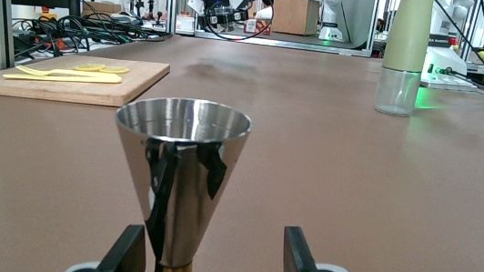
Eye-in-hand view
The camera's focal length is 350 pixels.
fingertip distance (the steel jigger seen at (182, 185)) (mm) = 72
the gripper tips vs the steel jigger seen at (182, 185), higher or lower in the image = lower
